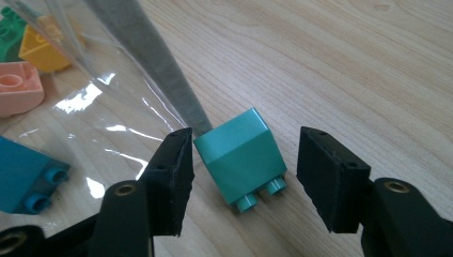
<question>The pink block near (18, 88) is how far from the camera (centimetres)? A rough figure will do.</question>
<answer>around 15 centimetres</answer>
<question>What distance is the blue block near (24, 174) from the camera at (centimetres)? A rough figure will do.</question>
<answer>around 12 centimetres</answer>
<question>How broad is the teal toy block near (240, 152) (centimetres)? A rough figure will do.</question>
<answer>around 3 centimetres</answer>
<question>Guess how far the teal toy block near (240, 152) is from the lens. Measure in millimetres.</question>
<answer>around 98 millimetres</answer>
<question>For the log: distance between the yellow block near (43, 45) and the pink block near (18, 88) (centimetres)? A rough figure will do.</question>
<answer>around 3 centimetres</answer>
